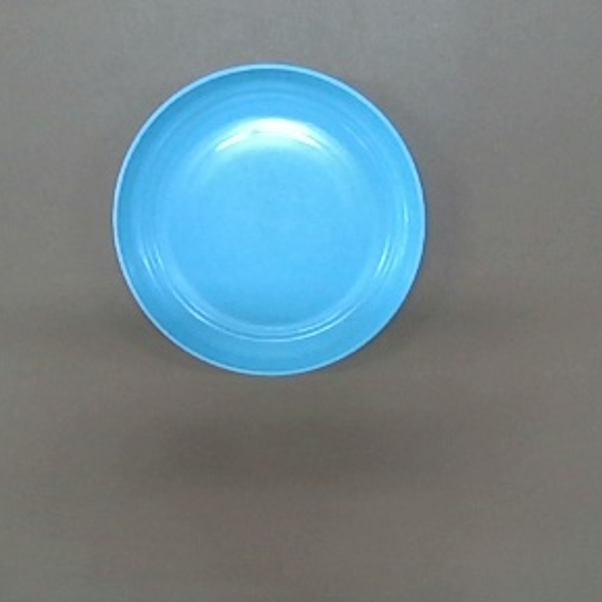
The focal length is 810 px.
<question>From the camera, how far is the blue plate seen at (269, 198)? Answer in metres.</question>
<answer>approximately 0.528 metres</answer>
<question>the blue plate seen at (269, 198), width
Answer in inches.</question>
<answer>approximately 7.7 inches</answer>
